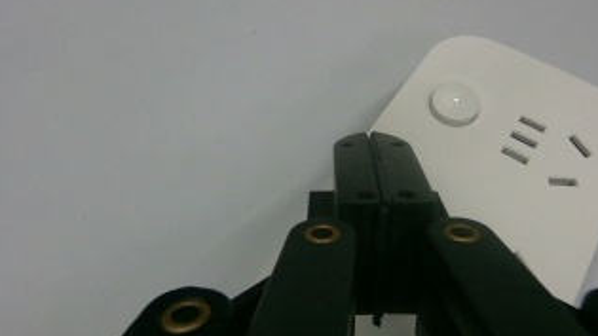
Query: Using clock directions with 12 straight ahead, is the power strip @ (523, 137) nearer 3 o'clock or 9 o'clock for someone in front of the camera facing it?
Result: 9 o'clock
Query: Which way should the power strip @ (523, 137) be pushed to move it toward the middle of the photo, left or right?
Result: left
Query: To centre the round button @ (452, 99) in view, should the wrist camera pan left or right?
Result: right
